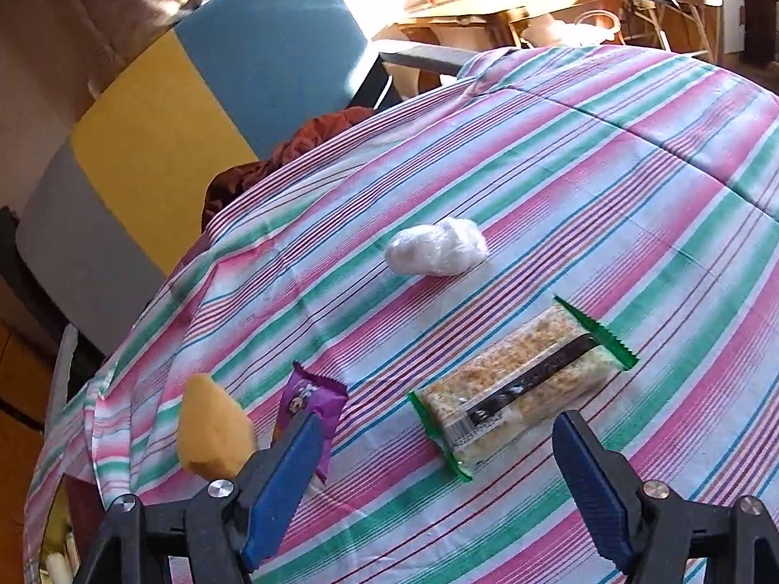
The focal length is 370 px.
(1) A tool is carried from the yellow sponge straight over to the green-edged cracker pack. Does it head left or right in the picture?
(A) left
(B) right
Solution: B
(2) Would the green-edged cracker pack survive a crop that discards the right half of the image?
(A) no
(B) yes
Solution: A
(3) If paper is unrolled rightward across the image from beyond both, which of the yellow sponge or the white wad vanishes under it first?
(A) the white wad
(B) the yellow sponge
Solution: B
